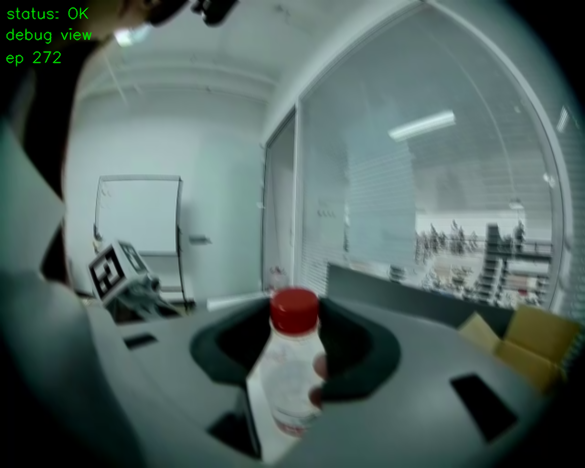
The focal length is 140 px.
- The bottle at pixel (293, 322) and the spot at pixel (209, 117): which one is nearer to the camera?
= bottle at pixel (293, 322)
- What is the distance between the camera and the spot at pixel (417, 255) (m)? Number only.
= 0.39
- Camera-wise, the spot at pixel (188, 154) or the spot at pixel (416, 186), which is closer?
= spot at pixel (416, 186)
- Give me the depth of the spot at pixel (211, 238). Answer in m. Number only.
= 1.49
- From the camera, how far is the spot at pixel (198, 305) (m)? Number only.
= 1.39
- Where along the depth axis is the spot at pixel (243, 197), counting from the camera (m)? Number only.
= 1.71
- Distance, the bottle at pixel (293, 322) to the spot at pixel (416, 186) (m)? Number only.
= 0.57
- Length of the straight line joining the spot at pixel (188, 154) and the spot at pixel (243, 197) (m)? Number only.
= 0.92
